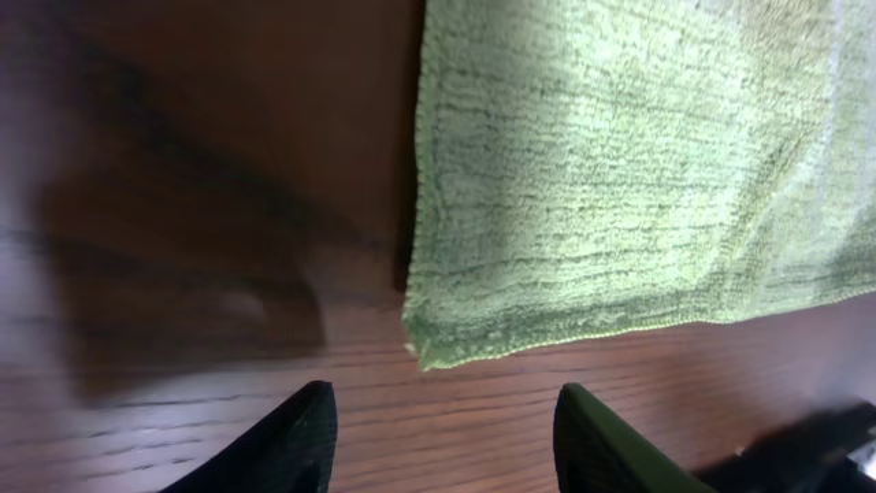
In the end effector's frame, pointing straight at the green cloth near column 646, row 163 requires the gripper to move up.
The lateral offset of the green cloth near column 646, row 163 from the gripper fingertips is 6.6 cm to the right.
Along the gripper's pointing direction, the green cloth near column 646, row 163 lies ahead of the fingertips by 6.7 cm.
